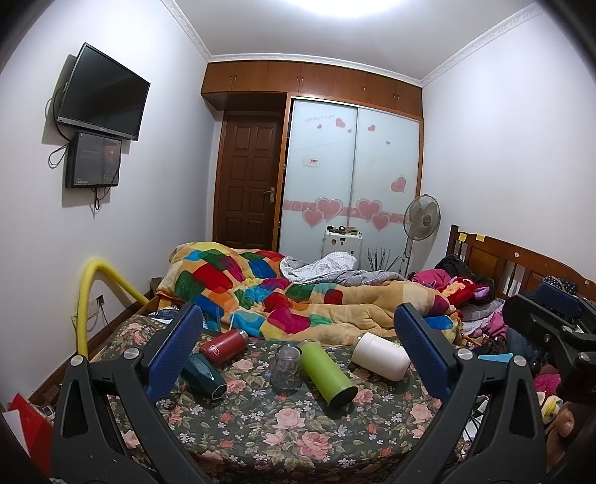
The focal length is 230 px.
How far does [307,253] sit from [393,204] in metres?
1.092

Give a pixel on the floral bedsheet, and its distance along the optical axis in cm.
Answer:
(283, 421), 32.7 cm

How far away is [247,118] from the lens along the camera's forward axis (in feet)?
8.990

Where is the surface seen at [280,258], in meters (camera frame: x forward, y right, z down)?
(1.365, -0.105, 0.109)

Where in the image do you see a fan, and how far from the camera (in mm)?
[423, 216], 1827 mm

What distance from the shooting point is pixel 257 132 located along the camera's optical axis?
2779 mm

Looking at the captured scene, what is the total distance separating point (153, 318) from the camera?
0.707 metres

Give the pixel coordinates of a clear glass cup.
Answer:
[286,367]

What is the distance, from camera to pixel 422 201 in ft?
5.976

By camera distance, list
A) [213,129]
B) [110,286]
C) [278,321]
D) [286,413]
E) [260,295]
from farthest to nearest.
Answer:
[213,129] → [110,286] → [260,295] → [278,321] → [286,413]

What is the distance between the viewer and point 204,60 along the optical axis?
1829mm

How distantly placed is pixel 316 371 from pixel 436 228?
80.14 inches

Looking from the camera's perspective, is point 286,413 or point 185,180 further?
point 185,180

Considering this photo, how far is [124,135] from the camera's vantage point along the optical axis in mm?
1004

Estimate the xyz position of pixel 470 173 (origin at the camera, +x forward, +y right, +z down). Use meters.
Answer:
(1.392, 1.376, -0.532)

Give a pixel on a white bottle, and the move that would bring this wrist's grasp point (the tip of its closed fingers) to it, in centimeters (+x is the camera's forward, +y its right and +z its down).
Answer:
[381,356], offset (30.5, 18.3, 22.2)

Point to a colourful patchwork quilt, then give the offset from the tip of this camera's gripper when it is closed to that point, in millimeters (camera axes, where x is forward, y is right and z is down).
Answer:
[283,298], offset (779, -59, 203)

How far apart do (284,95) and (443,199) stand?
6.444 ft

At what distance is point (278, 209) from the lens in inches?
91.66

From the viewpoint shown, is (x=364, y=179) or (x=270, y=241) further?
(x=270, y=241)

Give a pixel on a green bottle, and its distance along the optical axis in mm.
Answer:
(328, 373), 398 mm

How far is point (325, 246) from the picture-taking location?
6.925 feet

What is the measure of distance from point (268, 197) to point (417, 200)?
1.845 m
